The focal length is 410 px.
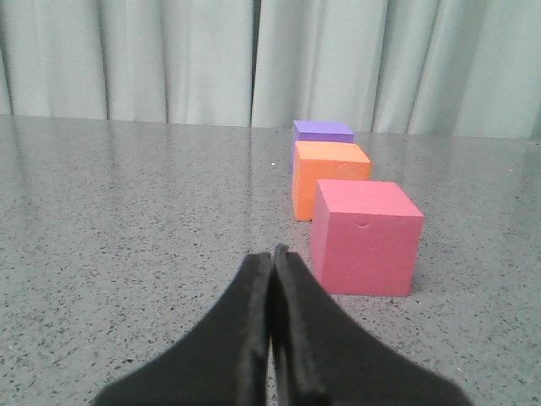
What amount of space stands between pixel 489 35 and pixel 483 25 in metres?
0.020

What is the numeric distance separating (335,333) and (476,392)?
17.7 cm

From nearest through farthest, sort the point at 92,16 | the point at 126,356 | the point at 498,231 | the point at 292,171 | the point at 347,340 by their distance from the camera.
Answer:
1. the point at 347,340
2. the point at 126,356
3. the point at 498,231
4. the point at 292,171
5. the point at 92,16

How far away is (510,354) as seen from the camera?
23.4cm

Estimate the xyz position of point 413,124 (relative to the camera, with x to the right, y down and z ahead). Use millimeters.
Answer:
(250, -104, 729)

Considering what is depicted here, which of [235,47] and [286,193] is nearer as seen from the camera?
[286,193]

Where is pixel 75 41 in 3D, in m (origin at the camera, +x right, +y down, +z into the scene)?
(-0.306, -0.223, 0.654)

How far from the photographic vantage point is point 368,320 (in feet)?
0.835

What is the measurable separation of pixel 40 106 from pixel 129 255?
0.511 metres

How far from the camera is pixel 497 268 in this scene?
1.050 ft

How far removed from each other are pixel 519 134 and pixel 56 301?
2.550 feet

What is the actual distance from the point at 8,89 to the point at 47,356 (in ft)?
2.026

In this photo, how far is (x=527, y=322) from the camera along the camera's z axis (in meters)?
0.261

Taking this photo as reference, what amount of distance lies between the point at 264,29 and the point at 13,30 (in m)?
0.391

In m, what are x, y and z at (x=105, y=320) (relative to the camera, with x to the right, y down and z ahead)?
(-0.096, 0.079, 0.242)

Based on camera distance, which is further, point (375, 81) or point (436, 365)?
point (375, 81)

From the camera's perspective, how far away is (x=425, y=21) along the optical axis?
0.662m

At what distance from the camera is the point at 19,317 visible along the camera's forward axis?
241 mm

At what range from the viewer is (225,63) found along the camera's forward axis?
2.232ft

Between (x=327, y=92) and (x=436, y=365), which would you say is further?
(x=327, y=92)

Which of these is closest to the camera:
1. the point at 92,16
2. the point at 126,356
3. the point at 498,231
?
the point at 126,356

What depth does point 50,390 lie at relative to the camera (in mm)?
196

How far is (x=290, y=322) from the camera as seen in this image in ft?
0.276
